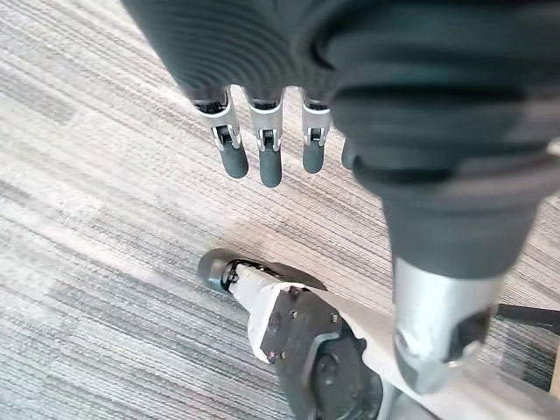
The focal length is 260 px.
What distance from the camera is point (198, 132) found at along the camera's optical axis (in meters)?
0.43

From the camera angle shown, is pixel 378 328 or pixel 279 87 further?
pixel 378 328

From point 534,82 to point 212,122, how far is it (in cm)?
12.4

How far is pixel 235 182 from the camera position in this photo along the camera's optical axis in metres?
0.44

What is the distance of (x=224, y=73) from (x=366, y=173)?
1.99 inches

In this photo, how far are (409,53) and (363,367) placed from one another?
114 mm

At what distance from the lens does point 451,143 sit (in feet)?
0.13

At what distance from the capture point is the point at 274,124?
0.14 m

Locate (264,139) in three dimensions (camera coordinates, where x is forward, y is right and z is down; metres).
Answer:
(0.154, -0.013, -0.045)

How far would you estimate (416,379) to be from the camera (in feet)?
0.23

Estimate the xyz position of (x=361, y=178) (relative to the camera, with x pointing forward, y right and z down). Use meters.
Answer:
(0.060, 0.017, -0.009)

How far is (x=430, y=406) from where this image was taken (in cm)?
8.5

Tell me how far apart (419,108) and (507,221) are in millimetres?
24

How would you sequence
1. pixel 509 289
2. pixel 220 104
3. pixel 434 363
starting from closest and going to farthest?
pixel 434 363
pixel 220 104
pixel 509 289

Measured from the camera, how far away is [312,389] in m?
0.12

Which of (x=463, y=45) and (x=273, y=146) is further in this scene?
(x=273, y=146)

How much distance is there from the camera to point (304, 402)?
0.396ft

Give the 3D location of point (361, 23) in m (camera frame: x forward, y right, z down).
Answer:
(0.042, 0.012, -0.031)

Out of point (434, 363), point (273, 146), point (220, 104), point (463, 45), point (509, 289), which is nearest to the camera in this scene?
point (463, 45)

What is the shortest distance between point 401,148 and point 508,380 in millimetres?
100

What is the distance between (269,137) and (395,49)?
11.7 centimetres

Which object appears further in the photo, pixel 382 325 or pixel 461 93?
pixel 382 325

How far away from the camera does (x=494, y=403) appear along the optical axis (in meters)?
0.08
